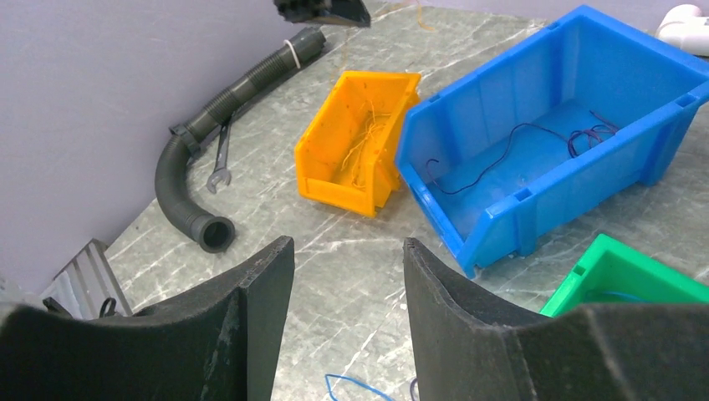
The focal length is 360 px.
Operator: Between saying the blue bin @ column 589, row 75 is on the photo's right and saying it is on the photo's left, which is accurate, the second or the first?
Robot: the first
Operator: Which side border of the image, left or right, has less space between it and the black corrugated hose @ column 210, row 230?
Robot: left
